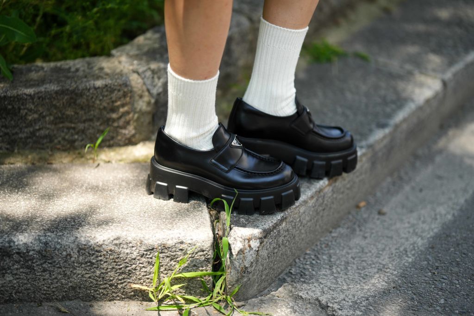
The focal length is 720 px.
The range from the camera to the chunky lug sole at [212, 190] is 4 feet.
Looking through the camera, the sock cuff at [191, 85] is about 4 feet away.
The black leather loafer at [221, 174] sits 4 feet from the camera.
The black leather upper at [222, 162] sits 4 feet from the camera.
